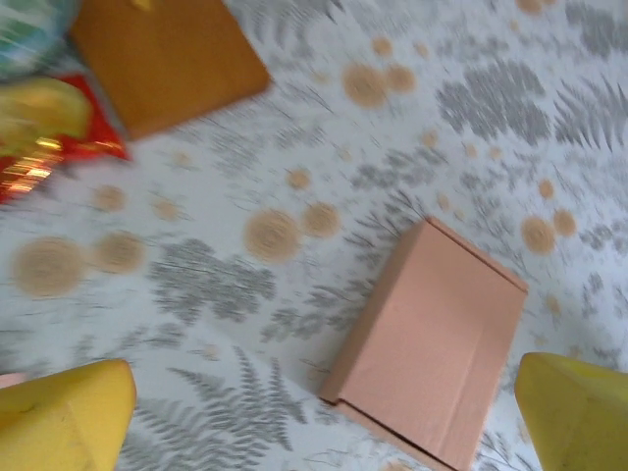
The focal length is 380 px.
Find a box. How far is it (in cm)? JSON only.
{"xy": [415, 373], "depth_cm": 25.1}
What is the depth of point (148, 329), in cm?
25.0
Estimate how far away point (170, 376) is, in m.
0.25
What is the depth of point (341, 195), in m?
0.32
